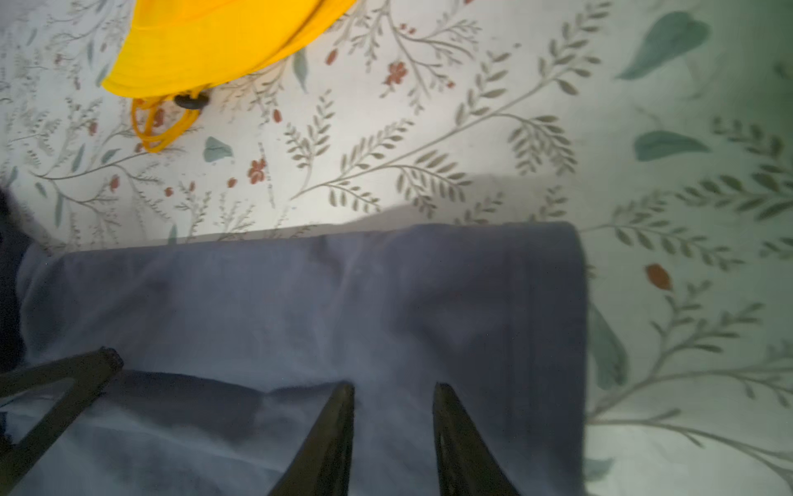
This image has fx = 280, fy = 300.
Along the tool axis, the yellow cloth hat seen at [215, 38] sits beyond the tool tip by 16.5 cm.
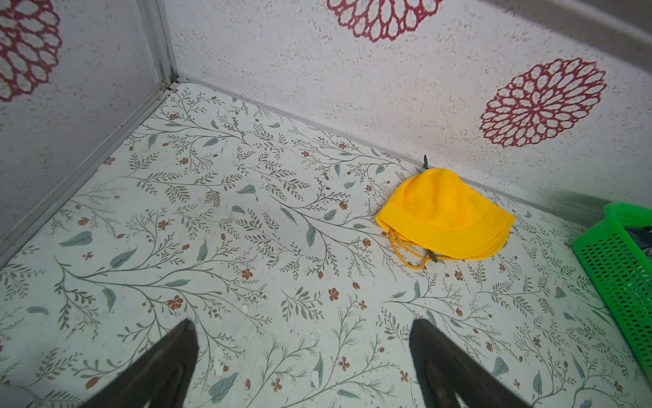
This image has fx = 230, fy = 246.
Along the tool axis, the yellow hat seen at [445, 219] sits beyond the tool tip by 29.6 cm.
